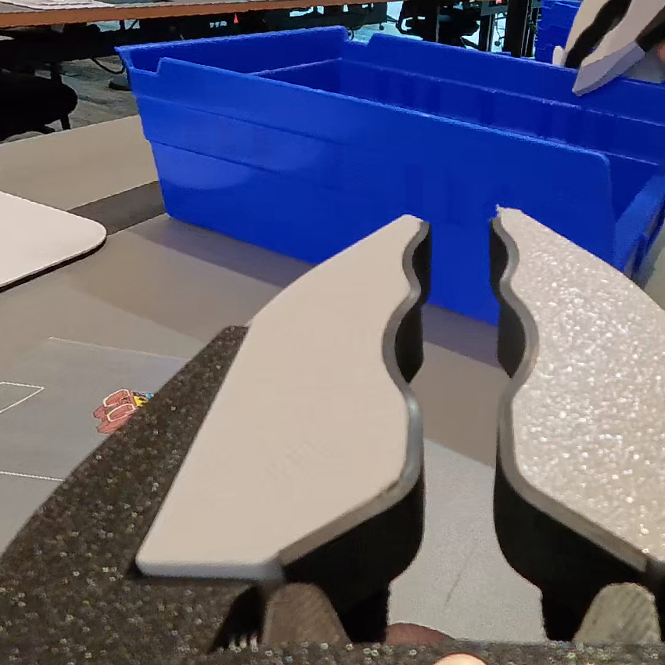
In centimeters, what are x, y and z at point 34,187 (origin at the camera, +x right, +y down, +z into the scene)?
(-19.0, -10.1, 46.3)

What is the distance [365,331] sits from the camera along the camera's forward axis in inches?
3.73

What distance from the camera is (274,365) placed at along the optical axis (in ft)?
0.30

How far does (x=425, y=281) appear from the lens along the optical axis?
0.393 ft

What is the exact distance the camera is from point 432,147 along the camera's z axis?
0.924 feet

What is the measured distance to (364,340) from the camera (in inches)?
3.70

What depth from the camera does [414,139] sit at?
0.29 metres

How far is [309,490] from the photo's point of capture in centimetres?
7.5

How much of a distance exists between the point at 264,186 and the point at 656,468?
0.32m

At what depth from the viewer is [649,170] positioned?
0.40 m

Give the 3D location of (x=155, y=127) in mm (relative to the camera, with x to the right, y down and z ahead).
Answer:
(-96, -119, 379)

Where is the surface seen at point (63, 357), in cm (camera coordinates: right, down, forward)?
(-10.8, 0.8, 29.8)

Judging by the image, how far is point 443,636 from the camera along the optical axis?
18.5 centimetres
